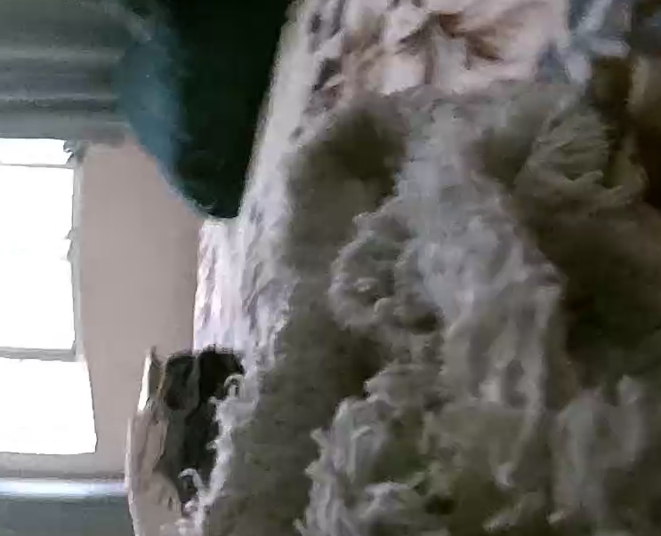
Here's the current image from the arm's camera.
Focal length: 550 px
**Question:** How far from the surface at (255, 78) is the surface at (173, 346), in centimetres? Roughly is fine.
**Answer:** Close to 174 cm.

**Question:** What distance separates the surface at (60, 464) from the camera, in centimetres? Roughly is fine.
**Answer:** The camera is 245 cm from the surface at (60, 464).

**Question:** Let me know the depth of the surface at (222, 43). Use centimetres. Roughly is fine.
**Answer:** Depth: 73 cm.

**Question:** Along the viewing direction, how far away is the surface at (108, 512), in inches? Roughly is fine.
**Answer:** Approximately 95 in.

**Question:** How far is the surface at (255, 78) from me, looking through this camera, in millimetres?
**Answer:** Its depth is about 758 mm.

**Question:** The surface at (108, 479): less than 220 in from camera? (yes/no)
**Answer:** Yes.

